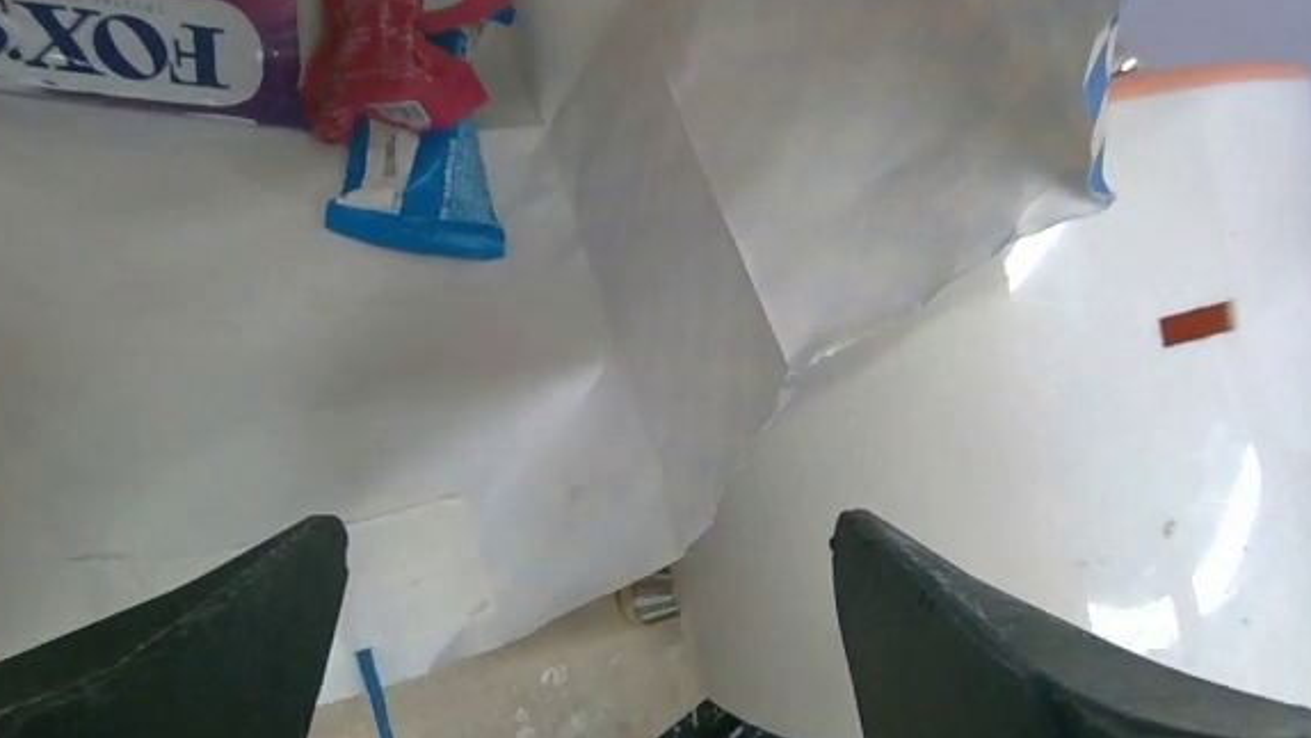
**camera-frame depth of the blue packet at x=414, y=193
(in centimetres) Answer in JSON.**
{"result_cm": 32.9}

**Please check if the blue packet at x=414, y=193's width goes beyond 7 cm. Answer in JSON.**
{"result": false}

